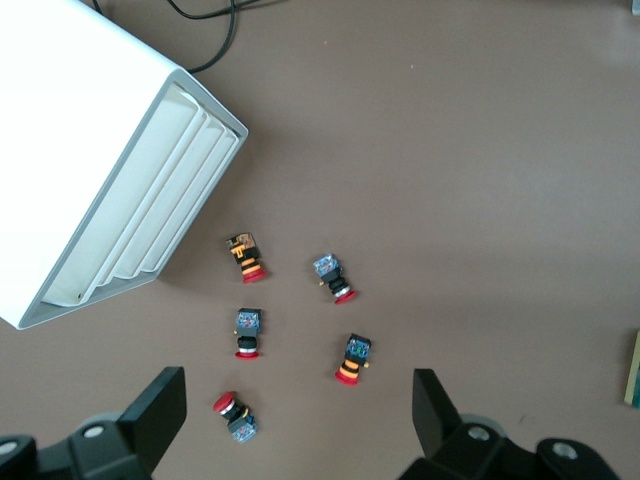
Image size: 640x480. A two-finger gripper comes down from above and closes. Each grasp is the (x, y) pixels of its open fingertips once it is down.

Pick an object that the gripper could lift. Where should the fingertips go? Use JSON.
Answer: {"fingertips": [[337, 353], [370, 364]]}

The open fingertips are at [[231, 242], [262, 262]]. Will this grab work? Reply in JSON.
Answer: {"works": false, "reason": "too_narrow"}

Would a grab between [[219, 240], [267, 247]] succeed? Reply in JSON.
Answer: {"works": true}

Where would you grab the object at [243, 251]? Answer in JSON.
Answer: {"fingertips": [[234, 262], [263, 250]]}

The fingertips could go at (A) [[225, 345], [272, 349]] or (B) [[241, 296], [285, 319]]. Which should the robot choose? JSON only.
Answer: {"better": "A", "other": "slips"}

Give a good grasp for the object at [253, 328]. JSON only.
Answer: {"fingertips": [[230, 330], [266, 333]]}

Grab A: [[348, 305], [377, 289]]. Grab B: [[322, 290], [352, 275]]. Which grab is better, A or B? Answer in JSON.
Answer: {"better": "B", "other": "misses"}

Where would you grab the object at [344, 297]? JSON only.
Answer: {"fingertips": [[320, 286], [348, 270]]}

